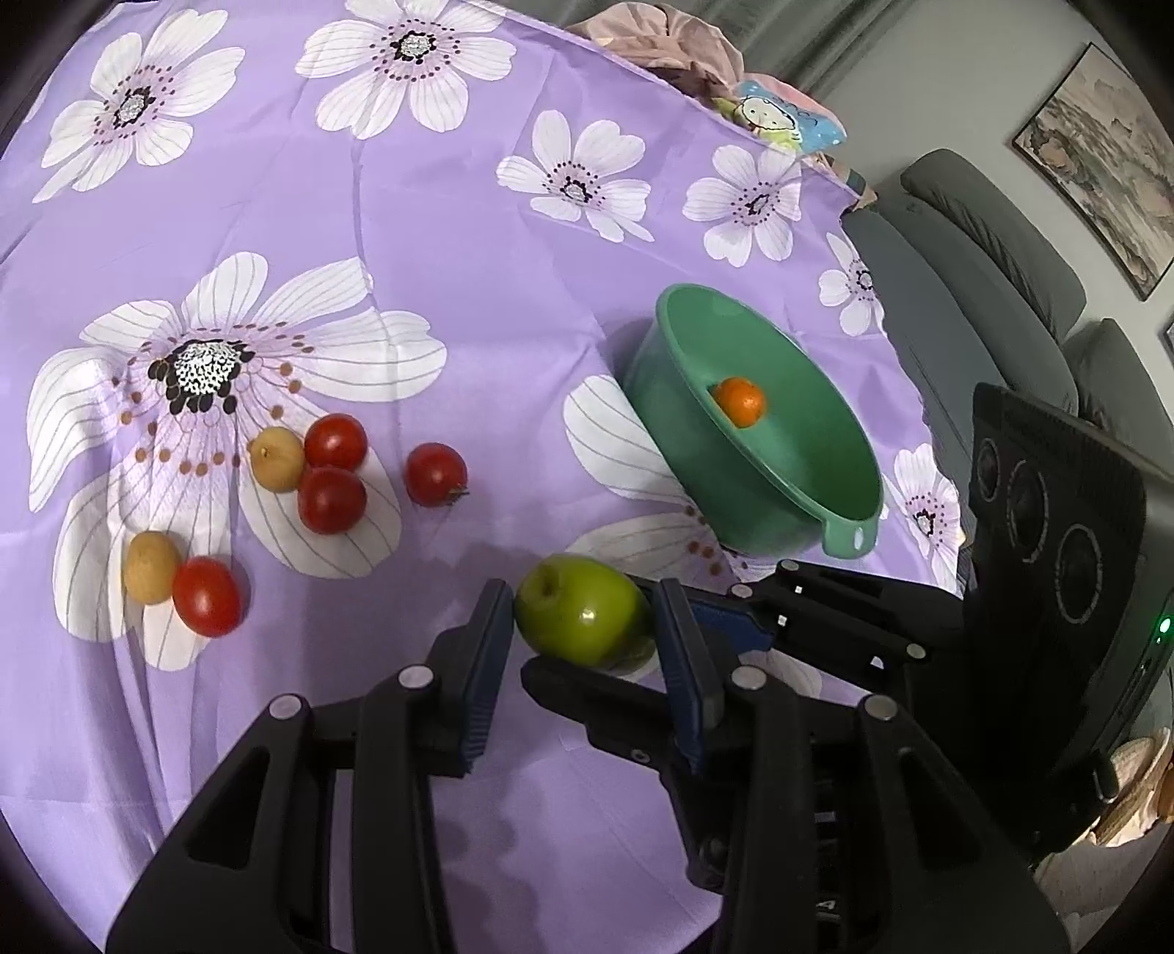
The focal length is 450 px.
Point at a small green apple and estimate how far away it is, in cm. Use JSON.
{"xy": [580, 616], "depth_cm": 11.0}
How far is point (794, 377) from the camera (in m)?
0.35
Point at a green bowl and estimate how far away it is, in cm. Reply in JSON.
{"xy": [660, 396], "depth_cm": 23.8}
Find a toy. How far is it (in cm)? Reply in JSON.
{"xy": [777, 118], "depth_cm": 51.3}
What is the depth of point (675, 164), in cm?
55.1
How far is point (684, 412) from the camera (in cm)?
22.3
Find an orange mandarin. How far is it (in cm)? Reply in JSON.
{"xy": [740, 401], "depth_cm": 33.6}
